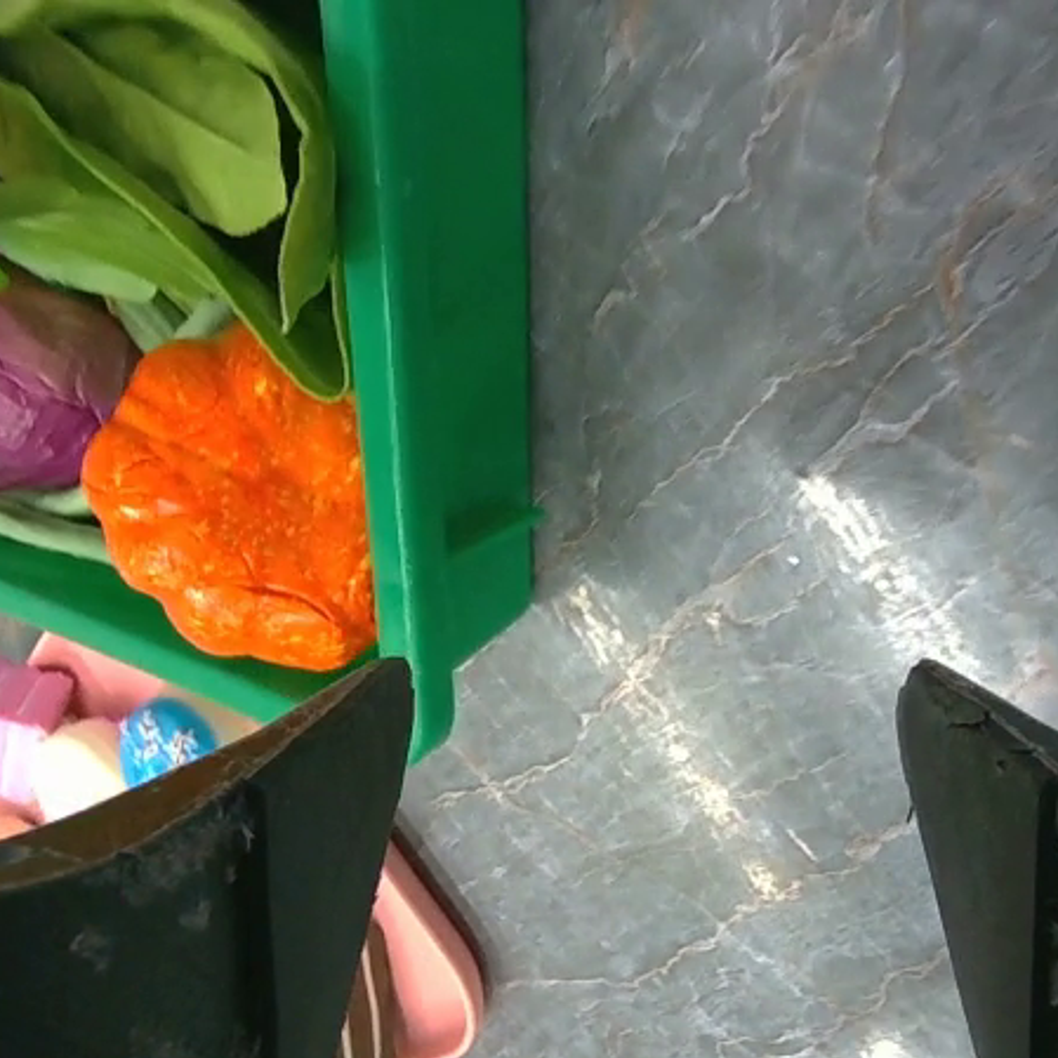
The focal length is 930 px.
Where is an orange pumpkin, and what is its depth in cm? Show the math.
Position in the image: (225, 477)
Opposite edges: (210, 342), (238, 654)
Size in the image = sqrt((238 - 210)**2 + (654 - 342)**2) = 313 px
True size ~ 6.6 cm
Depth = focal length * true size / size in the image = 930 * 6.6 / 313 = 19.6 cm
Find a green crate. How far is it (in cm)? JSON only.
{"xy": [422, 71], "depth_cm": 16.0}
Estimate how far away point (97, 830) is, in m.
0.08
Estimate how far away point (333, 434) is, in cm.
18.8
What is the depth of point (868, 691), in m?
0.21
